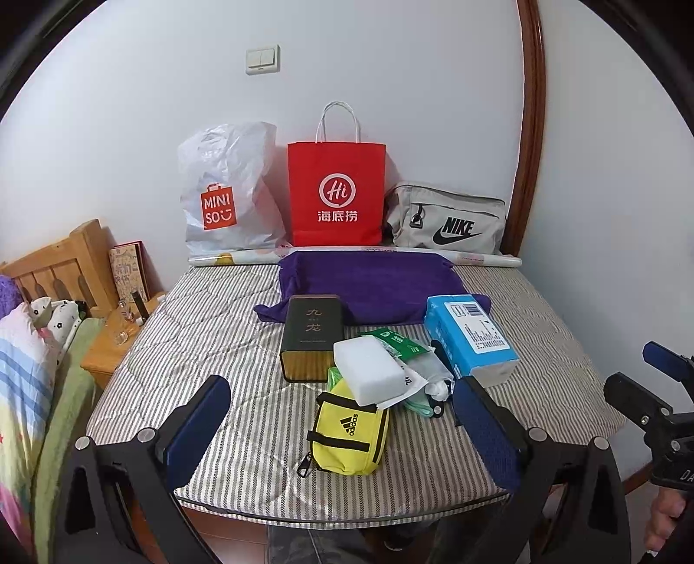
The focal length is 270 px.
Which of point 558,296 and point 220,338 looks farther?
point 558,296

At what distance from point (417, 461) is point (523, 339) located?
0.326m

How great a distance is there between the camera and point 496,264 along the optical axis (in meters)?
0.644

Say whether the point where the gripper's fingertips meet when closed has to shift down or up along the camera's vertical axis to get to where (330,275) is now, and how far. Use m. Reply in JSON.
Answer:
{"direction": "up", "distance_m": 0.088}

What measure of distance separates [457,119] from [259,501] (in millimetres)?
919

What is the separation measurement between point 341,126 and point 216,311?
1.802 ft

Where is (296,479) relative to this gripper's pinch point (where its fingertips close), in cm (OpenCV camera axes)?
(-4.9, 15.5, 10.4)

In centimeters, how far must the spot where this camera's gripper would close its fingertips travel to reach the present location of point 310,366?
20.4

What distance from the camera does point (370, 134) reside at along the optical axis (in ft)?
2.008

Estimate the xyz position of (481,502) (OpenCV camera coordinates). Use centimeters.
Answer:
(16.1, 23.4, 21.1)

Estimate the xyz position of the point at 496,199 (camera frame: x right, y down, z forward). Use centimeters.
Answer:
(43.5, -28.5, 62.6)

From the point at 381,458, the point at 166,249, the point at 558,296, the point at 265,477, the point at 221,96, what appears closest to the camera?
the point at 265,477

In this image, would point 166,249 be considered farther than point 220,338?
Yes

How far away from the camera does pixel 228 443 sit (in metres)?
0.262

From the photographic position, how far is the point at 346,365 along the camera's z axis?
0.877ft

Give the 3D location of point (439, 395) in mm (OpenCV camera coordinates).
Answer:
(114, 112, 288)

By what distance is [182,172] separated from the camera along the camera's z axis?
0.507 metres

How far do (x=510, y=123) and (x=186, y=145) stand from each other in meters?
0.929

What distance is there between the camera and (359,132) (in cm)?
60.8

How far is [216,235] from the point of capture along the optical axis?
561 mm

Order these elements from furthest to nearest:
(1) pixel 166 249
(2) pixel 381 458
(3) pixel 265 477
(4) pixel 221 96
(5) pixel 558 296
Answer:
(1) pixel 166 249, (5) pixel 558 296, (4) pixel 221 96, (2) pixel 381 458, (3) pixel 265 477

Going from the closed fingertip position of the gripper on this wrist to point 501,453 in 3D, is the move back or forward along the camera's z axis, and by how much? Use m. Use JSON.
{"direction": "back", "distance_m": 0.066}

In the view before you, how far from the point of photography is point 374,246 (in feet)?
2.048

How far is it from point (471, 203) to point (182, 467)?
2.469 ft

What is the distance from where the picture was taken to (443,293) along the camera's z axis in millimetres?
520

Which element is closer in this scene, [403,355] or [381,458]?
[381,458]

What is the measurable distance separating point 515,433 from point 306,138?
2.398 feet
